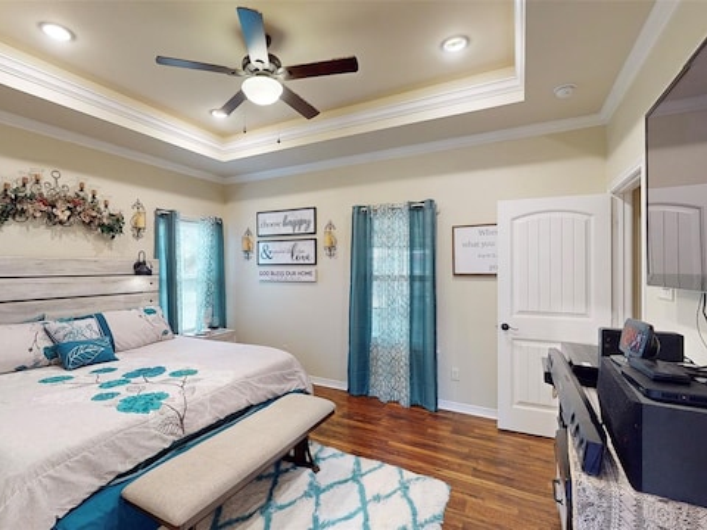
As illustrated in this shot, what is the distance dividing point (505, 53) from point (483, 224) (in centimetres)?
137

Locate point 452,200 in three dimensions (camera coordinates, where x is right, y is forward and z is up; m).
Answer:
(0.93, 3.47, 0.61)

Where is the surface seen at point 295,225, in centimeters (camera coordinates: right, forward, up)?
(-71, 415, 46)

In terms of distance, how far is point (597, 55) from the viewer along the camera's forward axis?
2141 mm

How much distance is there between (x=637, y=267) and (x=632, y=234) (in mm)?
254

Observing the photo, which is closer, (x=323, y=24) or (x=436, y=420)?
(x=323, y=24)

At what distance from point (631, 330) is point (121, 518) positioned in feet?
6.78

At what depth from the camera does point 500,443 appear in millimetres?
2838

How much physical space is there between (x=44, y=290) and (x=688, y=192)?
399 cm

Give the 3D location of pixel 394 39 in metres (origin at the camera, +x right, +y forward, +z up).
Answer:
(0.25, 2.35, 1.48)

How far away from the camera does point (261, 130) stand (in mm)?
3688

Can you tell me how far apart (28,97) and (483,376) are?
4282 millimetres

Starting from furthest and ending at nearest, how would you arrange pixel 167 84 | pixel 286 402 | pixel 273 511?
pixel 167 84, pixel 286 402, pixel 273 511

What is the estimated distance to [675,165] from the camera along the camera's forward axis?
1359mm

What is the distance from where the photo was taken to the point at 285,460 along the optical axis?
249 centimetres

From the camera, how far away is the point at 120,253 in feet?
11.3

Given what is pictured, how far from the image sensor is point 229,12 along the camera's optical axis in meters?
2.04

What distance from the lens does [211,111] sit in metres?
3.26

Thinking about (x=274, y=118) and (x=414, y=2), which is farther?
(x=274, y=118)

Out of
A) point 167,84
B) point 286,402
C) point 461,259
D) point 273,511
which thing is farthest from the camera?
point 461,259

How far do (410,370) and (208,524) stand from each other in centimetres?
216

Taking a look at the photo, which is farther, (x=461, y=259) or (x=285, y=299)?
(x=285, y=299)

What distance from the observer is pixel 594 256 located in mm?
2821
